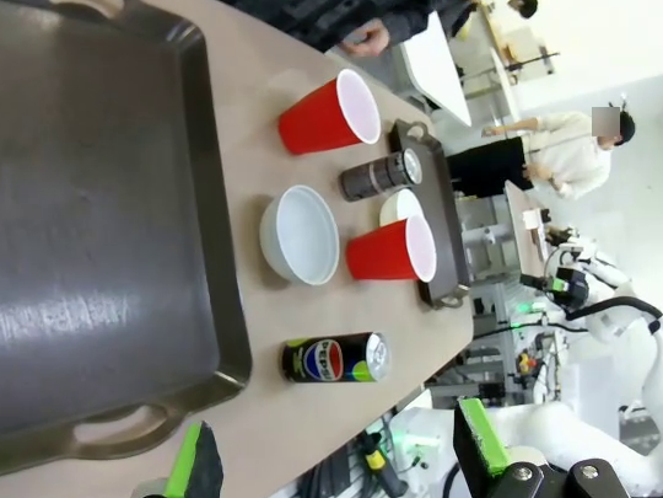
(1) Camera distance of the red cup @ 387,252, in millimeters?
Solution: It's roughly 657 mm from the lens.
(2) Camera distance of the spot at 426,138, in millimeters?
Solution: It's roughly 1101 mm from the lens.
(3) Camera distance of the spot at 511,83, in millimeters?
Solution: It's roughly 4171 mm from the lens.
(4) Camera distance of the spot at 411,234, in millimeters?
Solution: It's roughly 648 mm from the lens.
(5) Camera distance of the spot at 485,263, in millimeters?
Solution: It's roughly 3271 mm from the lens.
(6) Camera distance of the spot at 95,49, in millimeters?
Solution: It's roughly 355 mm from the lens.
